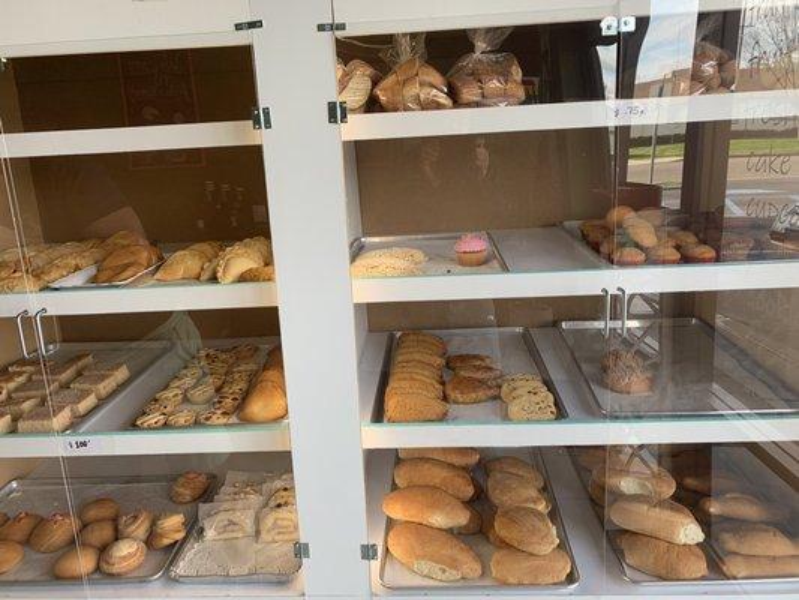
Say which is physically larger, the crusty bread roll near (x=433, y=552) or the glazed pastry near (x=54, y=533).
The crusty bread roll is the larger one.
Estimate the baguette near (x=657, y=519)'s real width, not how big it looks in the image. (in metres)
Roughly 0.07 m.
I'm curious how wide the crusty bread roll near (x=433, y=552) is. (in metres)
My estimate is 0.09 m.
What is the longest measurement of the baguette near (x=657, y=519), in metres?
Somewhere around 0.19 m.
